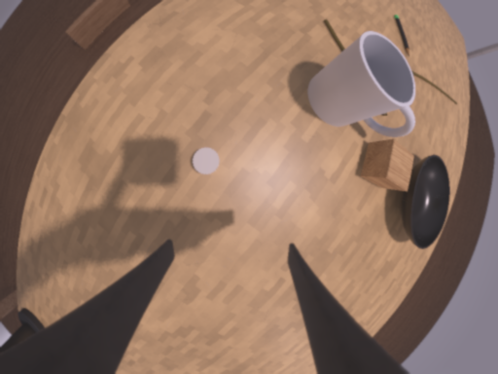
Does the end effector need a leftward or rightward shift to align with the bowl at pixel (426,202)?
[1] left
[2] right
[2]
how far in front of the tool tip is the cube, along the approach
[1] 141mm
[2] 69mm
[2]
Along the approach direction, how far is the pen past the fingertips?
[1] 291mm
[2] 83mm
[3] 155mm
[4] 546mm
[3]
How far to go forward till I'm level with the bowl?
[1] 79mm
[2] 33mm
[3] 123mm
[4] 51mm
[3]
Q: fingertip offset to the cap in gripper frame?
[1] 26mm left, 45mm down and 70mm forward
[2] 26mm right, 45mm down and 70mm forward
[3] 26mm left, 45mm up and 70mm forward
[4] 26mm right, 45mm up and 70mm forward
[3]
